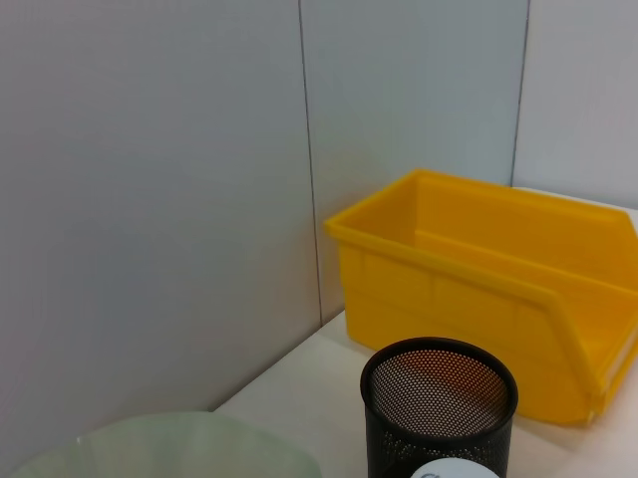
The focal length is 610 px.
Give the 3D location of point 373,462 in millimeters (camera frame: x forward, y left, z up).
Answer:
(338, -34, -122)

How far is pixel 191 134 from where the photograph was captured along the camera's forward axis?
389mm

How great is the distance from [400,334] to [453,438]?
19.1cm

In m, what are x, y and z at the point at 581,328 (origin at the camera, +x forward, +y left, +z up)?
(0.503, -0.221, -0.071)

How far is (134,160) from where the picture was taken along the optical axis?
0.361 m

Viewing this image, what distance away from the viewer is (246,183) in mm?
438

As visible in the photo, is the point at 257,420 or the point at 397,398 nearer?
the point at 397,398

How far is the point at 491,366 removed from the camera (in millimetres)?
347

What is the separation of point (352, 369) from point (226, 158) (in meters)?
0.207

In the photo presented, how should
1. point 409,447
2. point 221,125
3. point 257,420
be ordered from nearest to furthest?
point 409,447 < point 221,125 < point 257,420

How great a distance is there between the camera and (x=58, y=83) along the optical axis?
315mm

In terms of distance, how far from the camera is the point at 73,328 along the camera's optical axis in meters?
0.358

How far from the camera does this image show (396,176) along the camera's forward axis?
59.4 cm

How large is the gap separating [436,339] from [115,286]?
0.648ft

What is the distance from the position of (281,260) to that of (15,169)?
0.748 feet

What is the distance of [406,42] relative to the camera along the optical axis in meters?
0.548

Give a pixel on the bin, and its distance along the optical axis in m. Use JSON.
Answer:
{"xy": [478, 289], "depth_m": 0.410}

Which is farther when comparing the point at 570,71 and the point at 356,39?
the point at 570,71

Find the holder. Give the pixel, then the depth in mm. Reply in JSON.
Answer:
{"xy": [439, 408], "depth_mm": 385}
